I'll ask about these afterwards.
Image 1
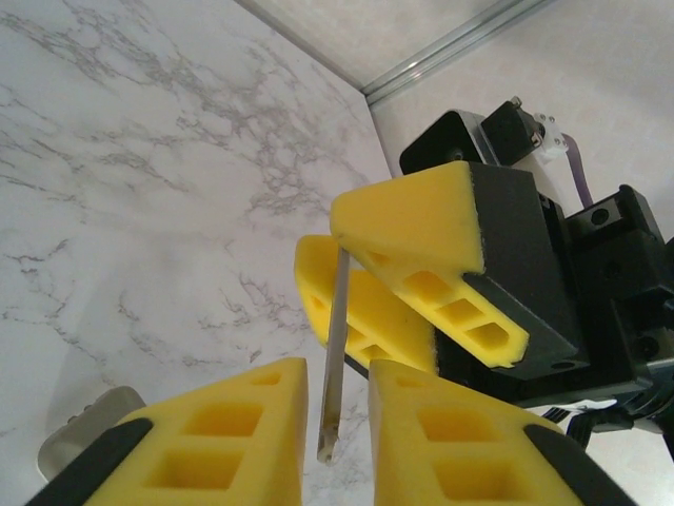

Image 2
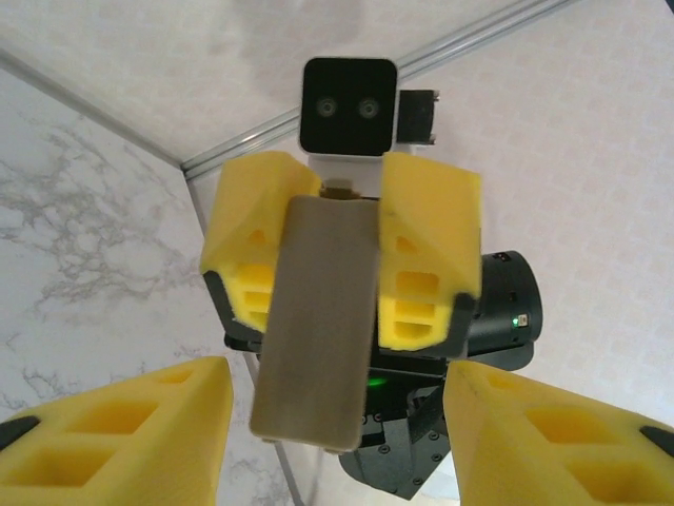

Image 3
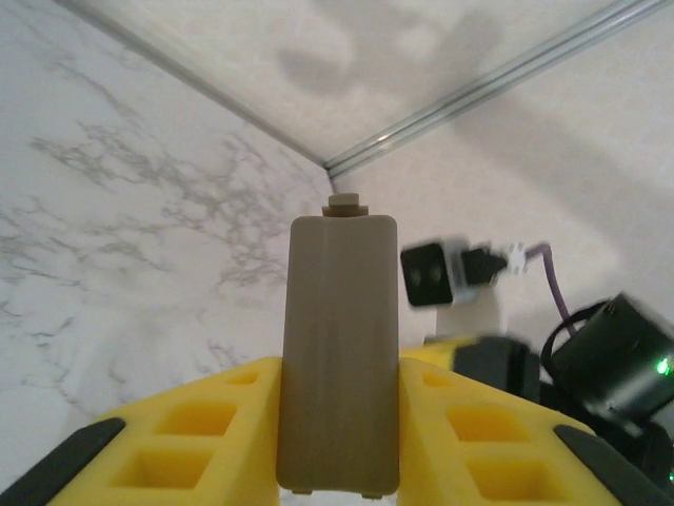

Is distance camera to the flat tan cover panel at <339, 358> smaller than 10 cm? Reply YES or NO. YES
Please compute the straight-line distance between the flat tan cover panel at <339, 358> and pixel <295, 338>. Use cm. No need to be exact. 1 cm
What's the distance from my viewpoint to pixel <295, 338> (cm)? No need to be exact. 8 cm
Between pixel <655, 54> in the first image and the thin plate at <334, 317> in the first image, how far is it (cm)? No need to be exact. 71 cm
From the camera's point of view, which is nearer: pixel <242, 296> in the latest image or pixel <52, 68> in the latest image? pixel <52, 68> in the latest image
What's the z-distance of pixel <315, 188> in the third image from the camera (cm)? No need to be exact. 76 cm
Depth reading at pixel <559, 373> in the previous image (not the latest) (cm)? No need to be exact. 65 cm
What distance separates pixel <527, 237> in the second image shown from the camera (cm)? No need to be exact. 69 cm
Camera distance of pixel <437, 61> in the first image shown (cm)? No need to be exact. 73 cm
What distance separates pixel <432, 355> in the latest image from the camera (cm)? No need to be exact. 17 cm
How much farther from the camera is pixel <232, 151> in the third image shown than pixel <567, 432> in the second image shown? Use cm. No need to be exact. 48 cm
